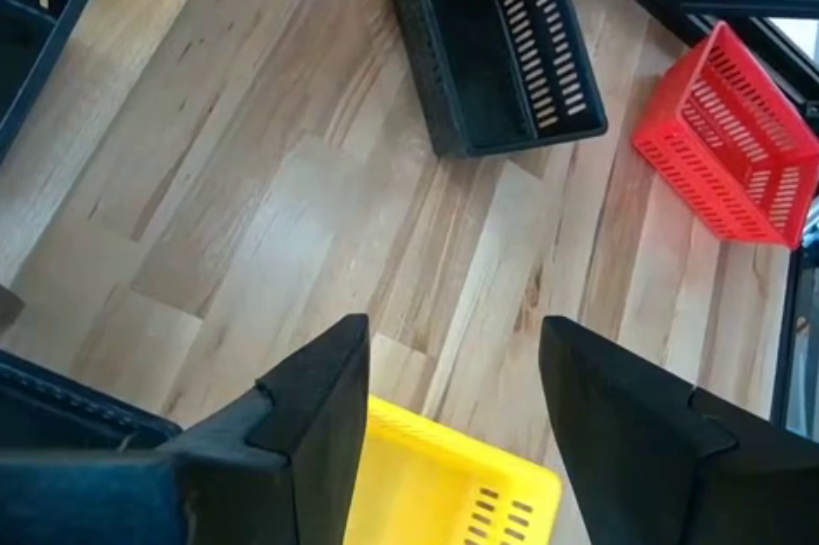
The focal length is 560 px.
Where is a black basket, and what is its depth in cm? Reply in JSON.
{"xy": [492, 40], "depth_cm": 39.3}
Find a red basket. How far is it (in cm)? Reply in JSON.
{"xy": [724, 137], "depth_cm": 49.0}
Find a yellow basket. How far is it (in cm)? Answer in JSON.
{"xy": [451, 493], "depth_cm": 32.5}
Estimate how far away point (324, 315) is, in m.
0.308
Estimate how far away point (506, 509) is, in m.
0.306
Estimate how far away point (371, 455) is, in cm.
30.7
